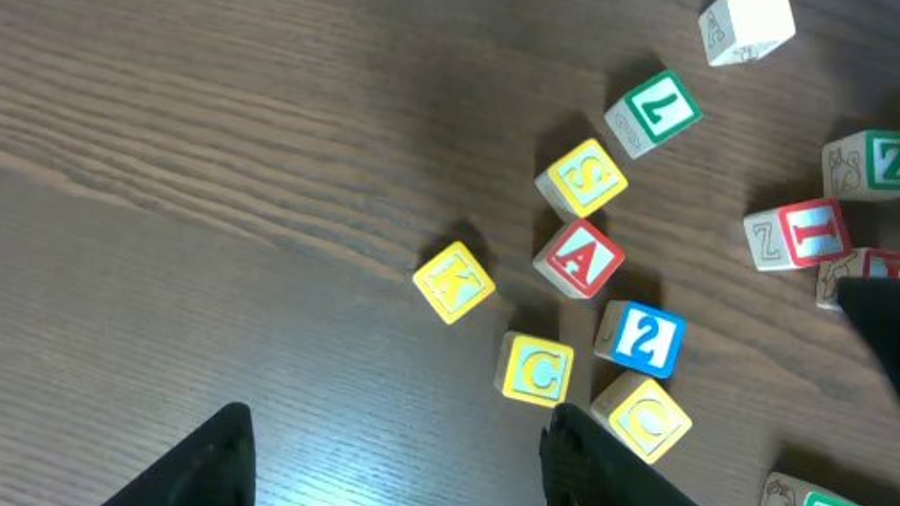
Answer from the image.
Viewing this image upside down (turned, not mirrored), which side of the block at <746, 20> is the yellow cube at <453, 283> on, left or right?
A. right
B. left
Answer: A
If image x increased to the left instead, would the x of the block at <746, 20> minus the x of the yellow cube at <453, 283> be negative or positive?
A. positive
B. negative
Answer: B
